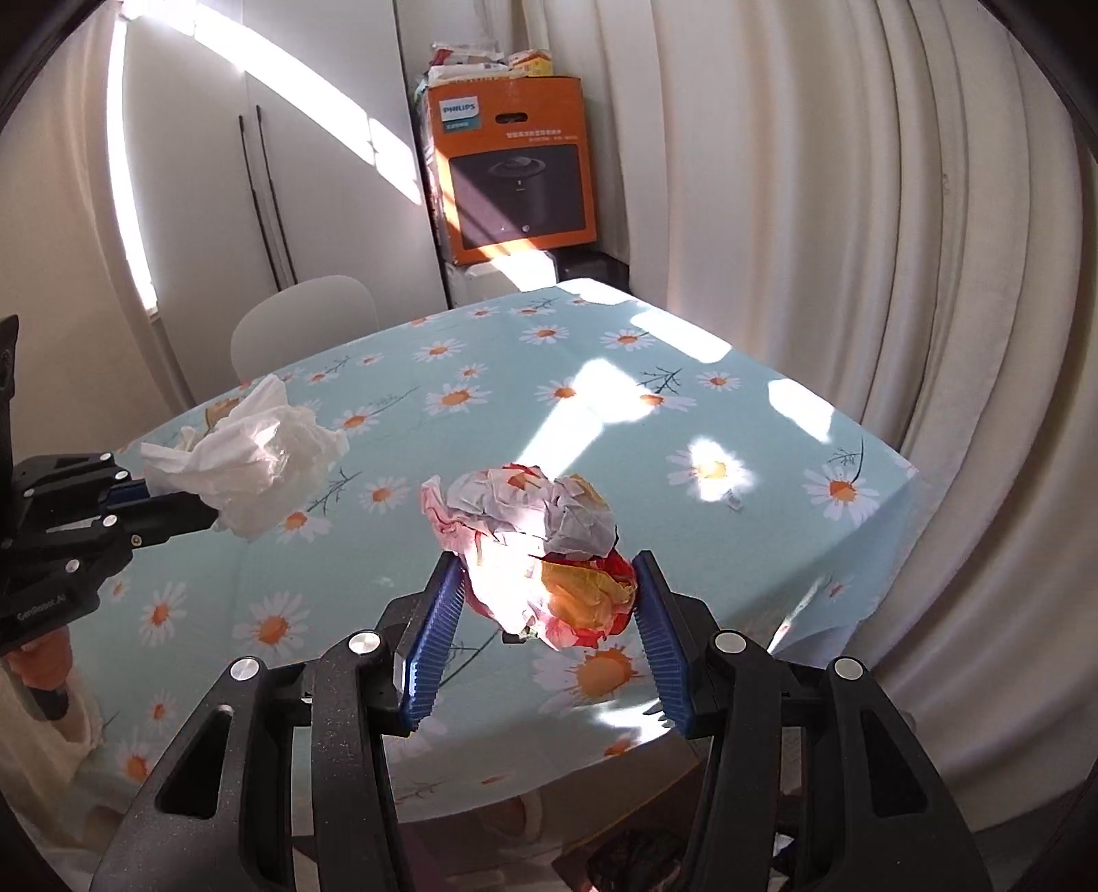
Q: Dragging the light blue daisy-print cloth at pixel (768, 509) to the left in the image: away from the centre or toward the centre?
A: toward the centre
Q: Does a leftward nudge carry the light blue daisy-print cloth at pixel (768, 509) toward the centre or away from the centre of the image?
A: toward the centre
